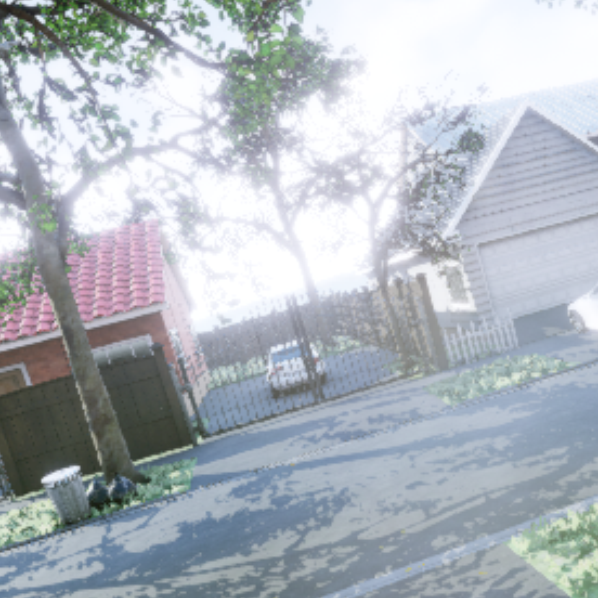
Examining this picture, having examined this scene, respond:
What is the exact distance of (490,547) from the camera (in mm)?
6667

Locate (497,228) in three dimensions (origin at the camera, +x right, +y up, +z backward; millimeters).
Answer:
(5958, 2078, -20112)

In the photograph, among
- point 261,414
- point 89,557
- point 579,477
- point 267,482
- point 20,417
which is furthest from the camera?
point 261,414

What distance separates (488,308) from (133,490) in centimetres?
1113

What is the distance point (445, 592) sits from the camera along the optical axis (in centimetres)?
595

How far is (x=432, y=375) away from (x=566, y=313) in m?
4.91

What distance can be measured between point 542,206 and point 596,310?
5188 mm

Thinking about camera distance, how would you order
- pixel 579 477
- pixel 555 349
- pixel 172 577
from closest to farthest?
pixel 579 477 → pixel 172 577 → pixel 555 349

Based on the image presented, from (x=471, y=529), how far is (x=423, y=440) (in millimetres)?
4530

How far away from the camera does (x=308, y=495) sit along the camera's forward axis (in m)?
10.7

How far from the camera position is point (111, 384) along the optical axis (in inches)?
694

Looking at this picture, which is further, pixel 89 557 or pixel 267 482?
pixel 267 482

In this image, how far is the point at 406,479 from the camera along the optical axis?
9.83m

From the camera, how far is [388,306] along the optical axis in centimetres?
2007

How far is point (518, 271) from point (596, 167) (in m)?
4.09

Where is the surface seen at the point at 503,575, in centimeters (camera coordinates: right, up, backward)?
(185, -251, -587)

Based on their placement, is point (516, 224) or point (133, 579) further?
point (516, 224)

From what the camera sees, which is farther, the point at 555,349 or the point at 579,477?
the point at 555,349

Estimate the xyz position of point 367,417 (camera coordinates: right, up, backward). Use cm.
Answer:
(157, -263, -1515)

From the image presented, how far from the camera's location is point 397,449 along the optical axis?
11.8 m

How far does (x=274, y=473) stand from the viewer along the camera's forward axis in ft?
42.2

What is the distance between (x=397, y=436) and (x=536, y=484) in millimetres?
4907

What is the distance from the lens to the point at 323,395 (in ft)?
59.0
